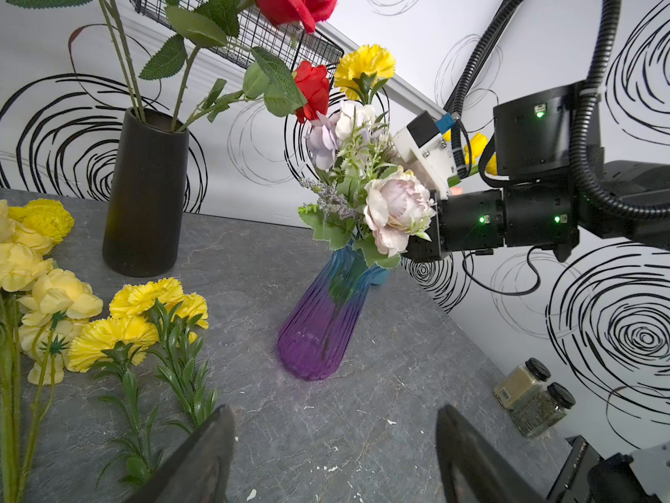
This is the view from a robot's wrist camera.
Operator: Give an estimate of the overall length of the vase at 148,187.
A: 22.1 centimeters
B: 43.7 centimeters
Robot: A
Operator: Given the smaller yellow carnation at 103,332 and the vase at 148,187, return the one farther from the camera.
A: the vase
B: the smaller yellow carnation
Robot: A
